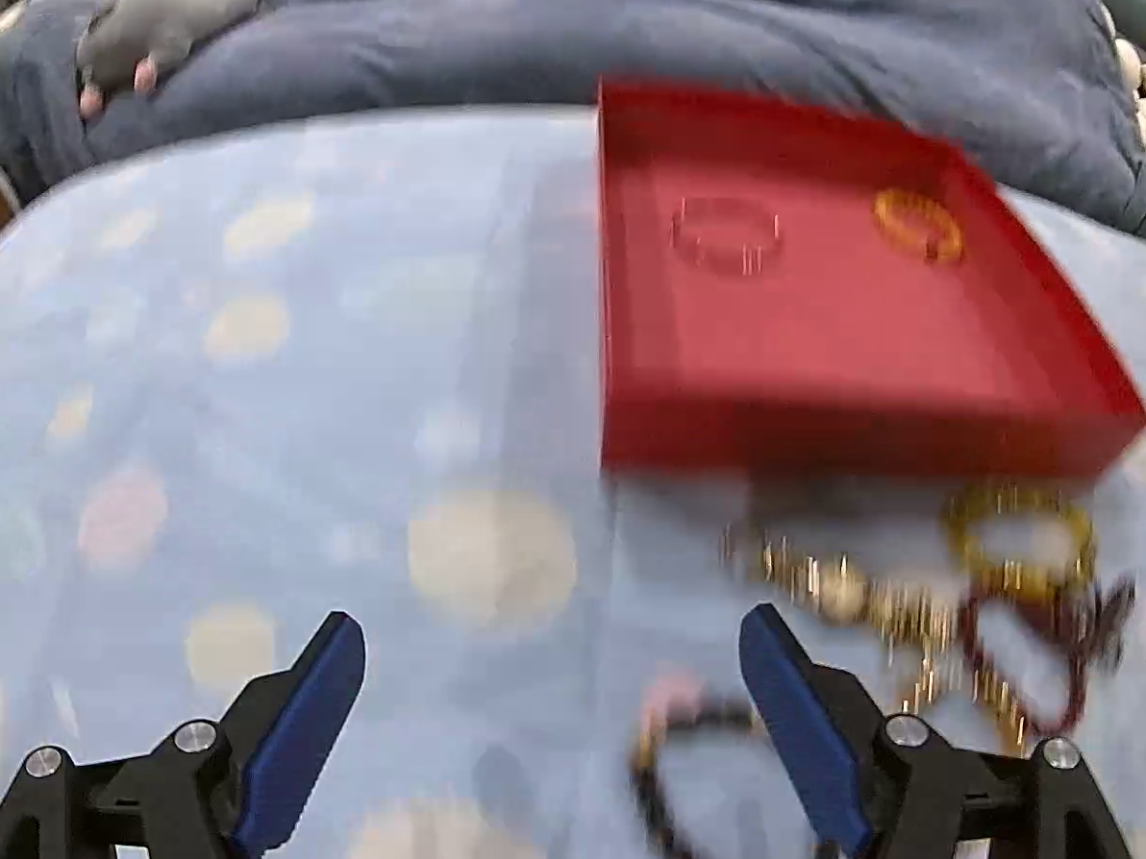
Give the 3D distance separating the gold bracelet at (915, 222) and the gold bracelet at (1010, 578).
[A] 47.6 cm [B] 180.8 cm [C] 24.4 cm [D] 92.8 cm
C
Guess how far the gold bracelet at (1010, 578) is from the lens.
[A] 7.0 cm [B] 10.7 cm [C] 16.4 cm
C
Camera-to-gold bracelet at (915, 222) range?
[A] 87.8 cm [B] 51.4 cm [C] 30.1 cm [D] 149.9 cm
C
